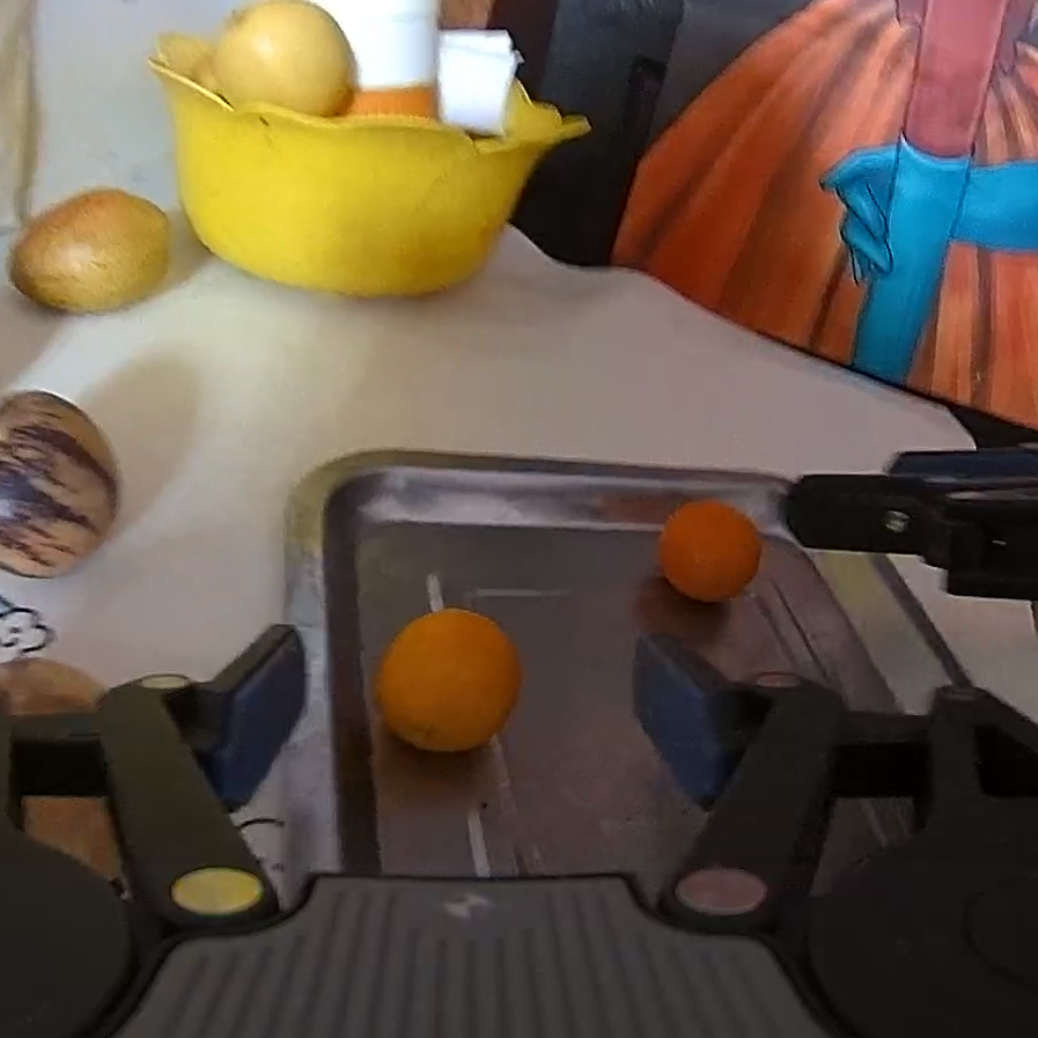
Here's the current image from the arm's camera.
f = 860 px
Would a ruler show the small orange fruit at (450, 674) as wider than 2 centimetres? Write 1 for yes and 0 for no.

1

How far is the metal tray at (547, 549) to the small orange fruit at (450, 674)?

Going straight from the metal tray at (547, 549) to the small orange fruit at (450, 674) covers 9.4 centimetres.

Depth comparison between the small orange fruit at (450, 674) and the yellow fruit at (284, 52): which is farther?

Ranking the small orange fruit at (450, 674) and the yellow fruit at (284, 52) by depth, the farther comes out as the yellow fruit.

